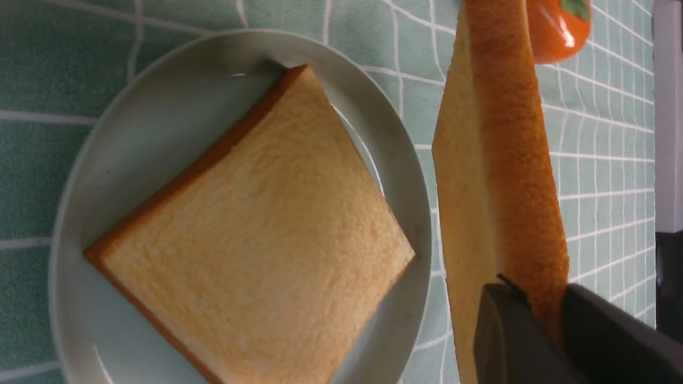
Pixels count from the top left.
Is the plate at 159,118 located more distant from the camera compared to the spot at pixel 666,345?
Yep

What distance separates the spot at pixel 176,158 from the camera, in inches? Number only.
7

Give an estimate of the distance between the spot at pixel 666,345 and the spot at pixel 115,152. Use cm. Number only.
16

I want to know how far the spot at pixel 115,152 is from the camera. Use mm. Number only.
160

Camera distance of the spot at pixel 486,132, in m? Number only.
0.13

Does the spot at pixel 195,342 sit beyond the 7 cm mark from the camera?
Yep

